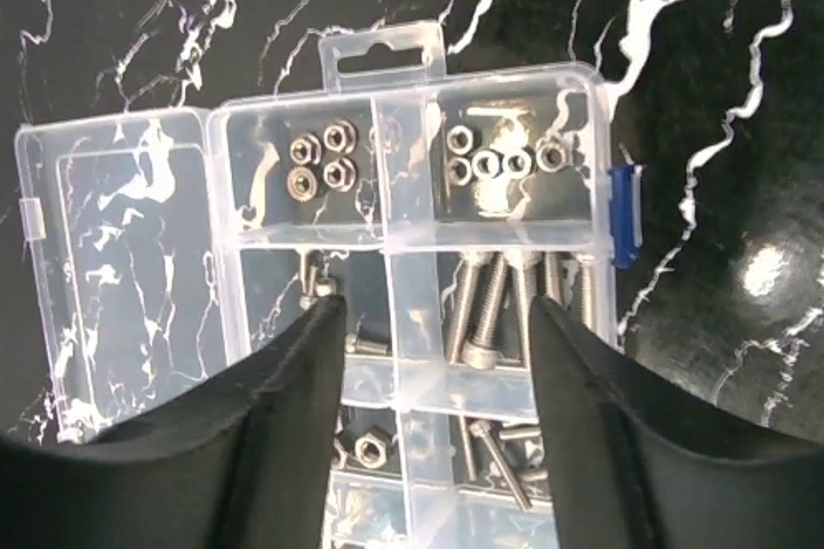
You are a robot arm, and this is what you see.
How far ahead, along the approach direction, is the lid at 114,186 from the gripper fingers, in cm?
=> 12.2
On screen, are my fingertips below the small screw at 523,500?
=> no
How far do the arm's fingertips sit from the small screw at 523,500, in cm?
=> 11.9
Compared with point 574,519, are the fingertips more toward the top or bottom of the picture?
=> top
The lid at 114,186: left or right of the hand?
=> left
